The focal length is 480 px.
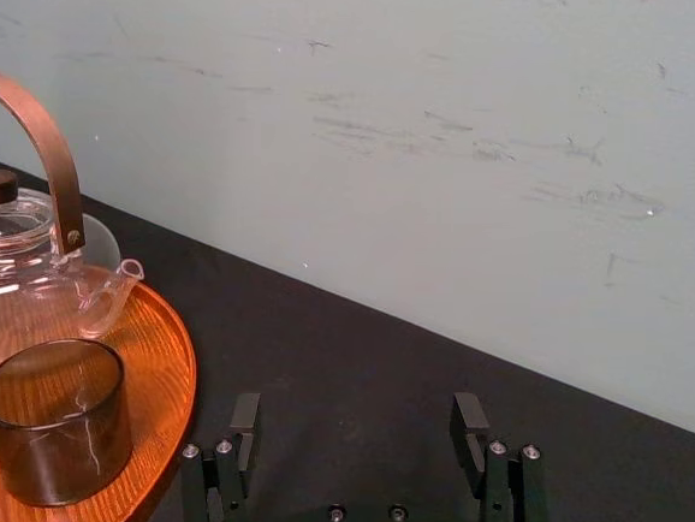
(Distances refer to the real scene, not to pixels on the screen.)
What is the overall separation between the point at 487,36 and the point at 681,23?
0.114m

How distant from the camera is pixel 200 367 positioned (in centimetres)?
35.0

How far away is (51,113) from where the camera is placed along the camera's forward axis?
1.855 ft

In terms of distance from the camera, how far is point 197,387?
1.086 feet

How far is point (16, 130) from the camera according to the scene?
0.605m

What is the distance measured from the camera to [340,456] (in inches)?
11.73

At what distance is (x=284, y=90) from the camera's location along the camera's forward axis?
41.9 centimetres

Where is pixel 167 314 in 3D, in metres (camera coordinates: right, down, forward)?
(-0.143, 0.043, 0.372)

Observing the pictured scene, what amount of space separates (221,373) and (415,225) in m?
0.200

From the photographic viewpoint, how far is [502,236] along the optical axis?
15.11 inches

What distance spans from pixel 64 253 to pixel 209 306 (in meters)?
0.145

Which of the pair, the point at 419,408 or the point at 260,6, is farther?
the point at 260,6

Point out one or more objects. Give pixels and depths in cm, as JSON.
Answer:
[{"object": "tray", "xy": [164, 354], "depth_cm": 34.8}]

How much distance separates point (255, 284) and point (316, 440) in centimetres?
19.4

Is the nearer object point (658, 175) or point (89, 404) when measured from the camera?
point (89, 404)

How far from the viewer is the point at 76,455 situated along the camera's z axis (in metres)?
0.227

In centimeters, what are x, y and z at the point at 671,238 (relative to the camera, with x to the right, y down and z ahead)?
(22.8, -1.6, 33.4)

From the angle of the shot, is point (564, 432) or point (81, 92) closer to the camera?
point (564, 432)
